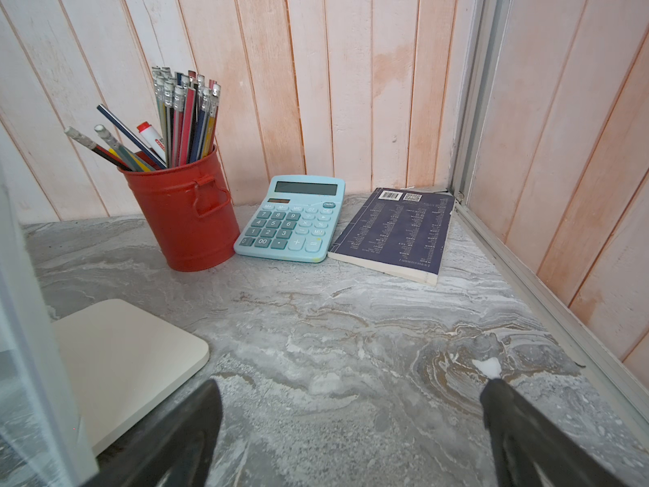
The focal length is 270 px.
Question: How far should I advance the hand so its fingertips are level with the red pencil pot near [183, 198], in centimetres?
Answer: 21.2 centimetres

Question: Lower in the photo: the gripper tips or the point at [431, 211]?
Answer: the gripper tips

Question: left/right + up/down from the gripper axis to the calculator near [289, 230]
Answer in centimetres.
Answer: left by 9.1 centimetres, down by 6.2 centimetres

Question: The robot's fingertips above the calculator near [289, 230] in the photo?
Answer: no

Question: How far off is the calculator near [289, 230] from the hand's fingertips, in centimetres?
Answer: 28.6 centimetres

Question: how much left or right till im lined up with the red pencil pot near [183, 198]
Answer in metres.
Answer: left by 0.185 metres

